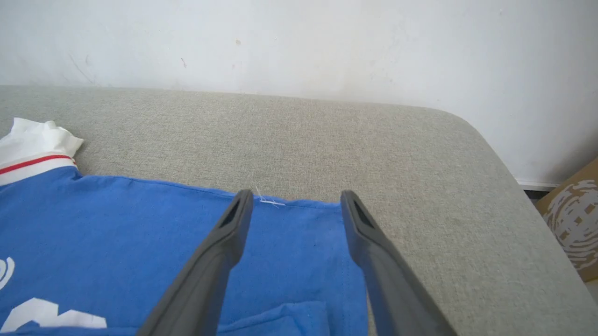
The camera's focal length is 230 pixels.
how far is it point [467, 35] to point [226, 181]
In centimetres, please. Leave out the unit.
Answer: 47.9
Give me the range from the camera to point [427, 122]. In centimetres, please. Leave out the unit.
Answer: 36.2
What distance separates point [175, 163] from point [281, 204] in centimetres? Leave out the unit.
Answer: 13.2
